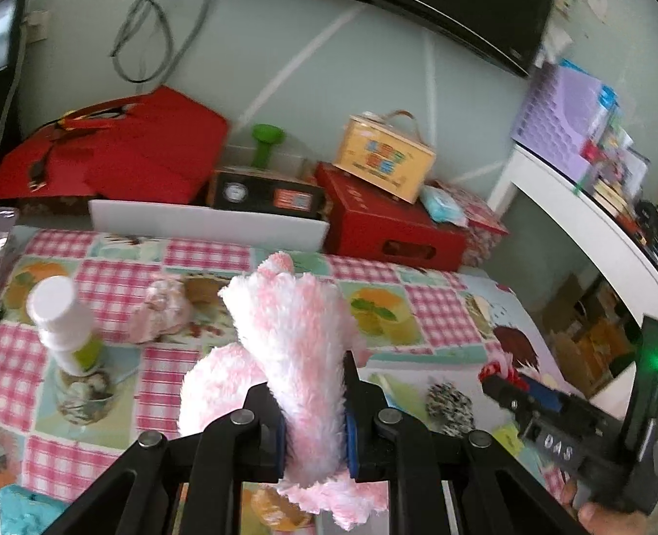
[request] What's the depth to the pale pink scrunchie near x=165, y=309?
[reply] about 28.5 cm
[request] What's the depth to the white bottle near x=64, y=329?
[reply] about 16.8 cm
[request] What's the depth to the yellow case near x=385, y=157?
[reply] about 61.9 cm
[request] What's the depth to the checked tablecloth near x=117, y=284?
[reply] about 30.5 cm
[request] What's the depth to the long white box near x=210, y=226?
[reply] about 44.1 cm
